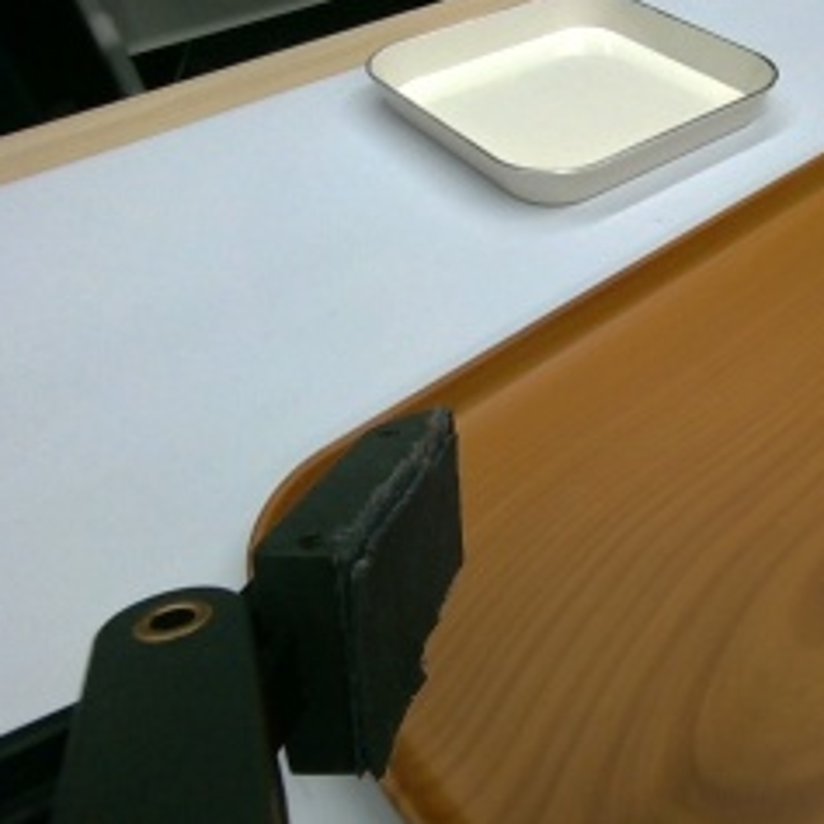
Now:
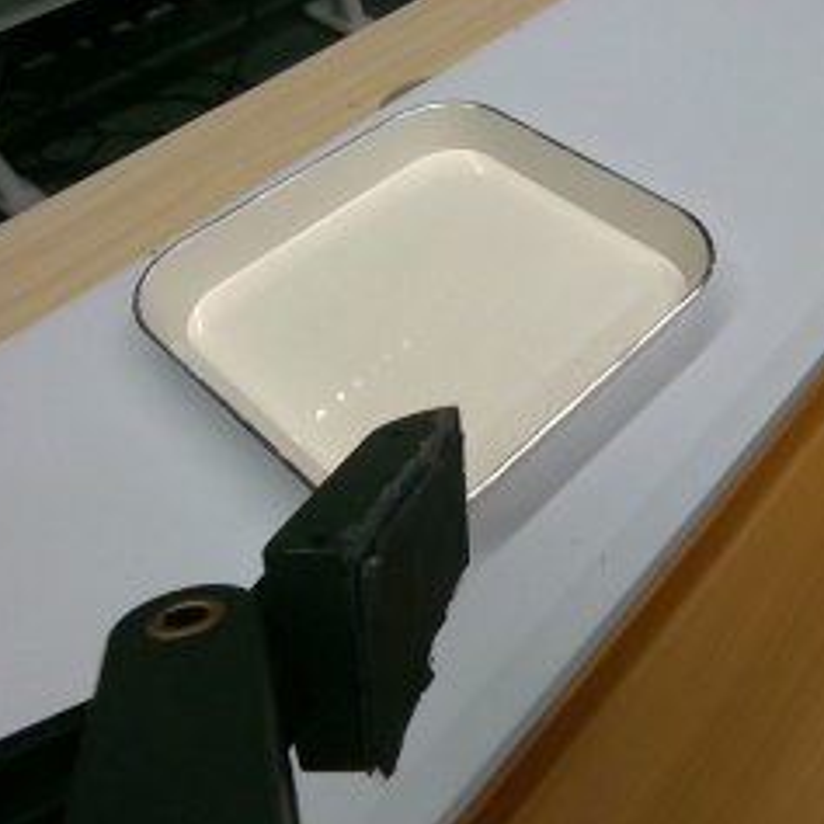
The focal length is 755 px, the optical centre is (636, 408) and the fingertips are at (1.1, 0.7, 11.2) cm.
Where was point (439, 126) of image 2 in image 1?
[585, 8]
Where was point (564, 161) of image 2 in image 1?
[673, 28]
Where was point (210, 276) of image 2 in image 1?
[417, 70]
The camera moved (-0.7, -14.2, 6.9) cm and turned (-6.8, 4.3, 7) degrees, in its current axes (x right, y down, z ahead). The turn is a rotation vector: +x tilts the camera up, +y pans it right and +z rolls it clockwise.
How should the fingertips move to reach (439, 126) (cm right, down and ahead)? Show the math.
Same point in image 1: (585, 8)
Lens distortion: small
Corrected for the turn = (585, 8) rotated by (6.8, -4.3, -7) degrees = (463, -106)
Disparity in y = -106 − 126 = -232 px
Pixels from centre = -106 − 408 = -514 px
Depth = (focal length × move down − pixels from centre × move ahead) ÷ disparity = (755 × (-14.2) − (-514) × 6.9) ÷ (-232) = (-10721 − (-3546.6)) ÷ (-232) = -7174.4 ÷ (-232) = 30.9 cm
Right of the camera = (x − centre x) × depth ÷ focal length = (439 − 636) × 30.9 ÷ 755 = -8.1 cm
Down from the camera = (y − centre y) × depth ÷ focal length = (126 − 408) × 30.9 ÷ 755 = -11.5 cm
From the fingertips = (right, down, depth) − fingertips = (-8.1, -11.5, 30.9) − (1.1, 0.7, 11.2) = (-9.2, -12.2, 19.7) cm
Would closing now pinch that exact spot? no
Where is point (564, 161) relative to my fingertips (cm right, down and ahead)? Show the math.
Same point in image 1: (673, 28)
Lens distortion: small
Corrected for the turn = (673, 28) rotated by (6.8, -4.3, -7) degrees = (561, -91)
Disparity in y = -91 − 161 = -252 px
Pixels from centre = -91 − 408 = -499 px
Depth = (focal length × move down − pixels from centre × move ahead) ÷ disparity = (755 × (-14.2) − (-499) × 6.9) ÷ (-252) = (-10721 − (-3443.1)) ÷ (-252) = -7277.9 ÷ (-252) = 28.9 cm
Right of the camera = (x − centre x) × depth ÷ focal length = (564 − 636) × 28.9 ÷ 755 = -2.8 cm
Down from the camera = (y − centre y) × depth ÷ focal length = (161 − 408) × 28.9 ÷ 755 = -9.5 cm
From the fingertips = (right, down, depth) − fingertips = (-2.8, -9.5, 28.9) − (1.1, 0.7, 11.2) = (-3.9, -10.2, 17.7) cm
Would closing now pinch that exact spot? no
